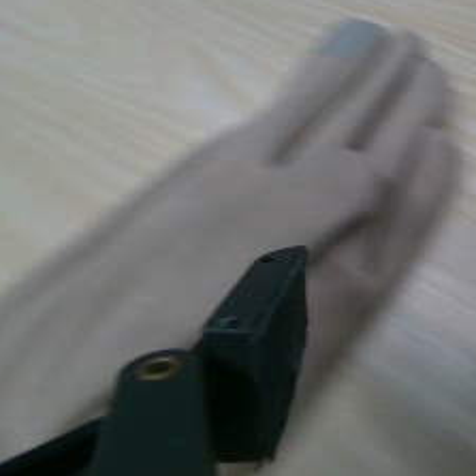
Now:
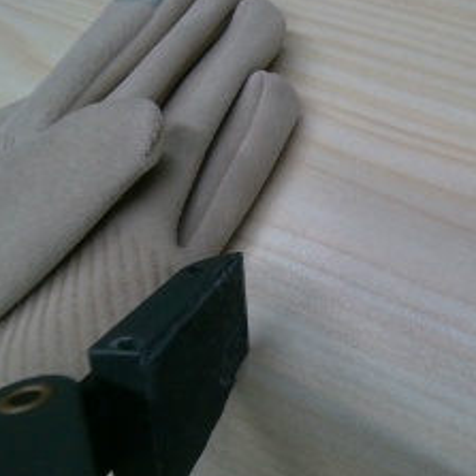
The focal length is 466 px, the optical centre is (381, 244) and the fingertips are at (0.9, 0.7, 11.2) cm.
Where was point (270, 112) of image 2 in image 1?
[439, 165]
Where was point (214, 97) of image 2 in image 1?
[395, 146]
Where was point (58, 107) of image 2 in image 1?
[278, 144]
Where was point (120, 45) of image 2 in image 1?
[322, 95]
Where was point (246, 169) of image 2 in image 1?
[418, 213]
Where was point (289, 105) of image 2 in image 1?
[450, 159]
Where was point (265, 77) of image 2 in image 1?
[432, 133]
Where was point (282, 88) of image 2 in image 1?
[446, 144]
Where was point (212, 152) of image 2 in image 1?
[390, 194]
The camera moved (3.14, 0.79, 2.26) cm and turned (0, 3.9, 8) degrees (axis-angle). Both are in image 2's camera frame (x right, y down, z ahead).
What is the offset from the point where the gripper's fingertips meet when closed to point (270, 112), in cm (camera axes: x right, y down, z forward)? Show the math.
In image 1: (439, 165)
Lens distortion: small
Corrected for the turn = (439, 165) rotated by (0, -3.9, -8) degrees = (396, 160)
Shift in x = 396 - 270 = 126 px
Pixels from centre = 396 - 381 = 15 px
Depth = (focal length · move right - pixels from centre · move ahead) / shift = (466 · 3.14 - 15 · 2.26) / 126 = (1463.24 - 33.9) / 126 = 1429.34 / 126 = 11.3 cm
Right of the camera = (x - centre x) · depth / focal length = (270 - 381) · 11.3 / 466 = -2.7 cm
Down from the camera = (y - centre y) · depth / focal length = (112 - 244) · 11.3 / 466 = -3.2 cm
Offset = (right, down, depth) - fingertips = (-2.7, -3.2, 11.3) - (0.9, 0.7, 11.2) = (-3.6, -3.9, 0.1) cm
Between the fingers? no
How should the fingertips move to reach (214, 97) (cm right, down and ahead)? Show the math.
In image 1: (395, 146)
Lens distortion: small
Corrected for the turn = (395, 146) rotated by (0, -3.9, -8) degrees = (350, 147)
Shift in x = 350 - 214 = 136 px
Pixels from centre = 350 - 381 = -31 px
Depth = (focal length · move right - pixels from centre · move ahead) / shift = (466 · 3.14 - (-31) · 2.26) / 136 = (1463.24 - (-70.06)) / 136 = 1533.3 / 136 = 11.3 cm
Right of the camera = (x - centre x) · depth / focal length = (214 - 381) · 11.3 / 466 = -4.0 cm
Down from the camera = (y - centre y) · depth / focal length = (97 - 244) · 11.3 / 466 = -3.6 cm
Offset = (right, down, depth) - fingertips = (-4.0, -3.6, 11.3) - (0.9, 0.7, 11.2) = (-4.9, -4.3, 0.1) cm
Between the fingers? no
